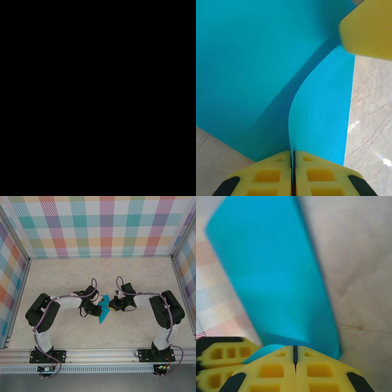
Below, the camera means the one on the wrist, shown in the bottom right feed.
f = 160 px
Estimate depth: the paper at pixel column 274, row 278.
roughly 95 mm
How far off is pixel column 234, row 355 from whoever took this picture?
roughly 143 mm
How far off is pixel column 324, row 227 from whoever took this picture?
roughly 64 mm
